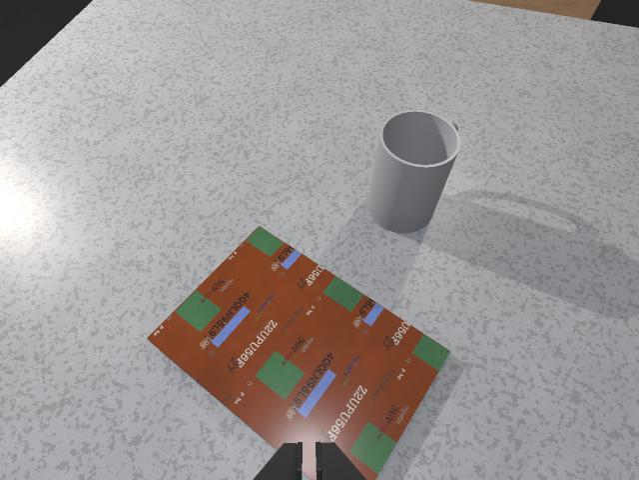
fingertips to the point at [48, 282], forward component along the approach axis only?
Answer: 31.0 cm
Is the gripper lined up with the book to within 2.5 cm?
Answer: No
Which way is the mug, left or right of the gripper jaws?
Answer: Right
Q: lateral offset of the point at [220, 240] from the end effector's fingertips.
Answer: 10.1 cm left
how far sideways is the point at [48, 282] from the tool tip
Answer: 27.7 cm left
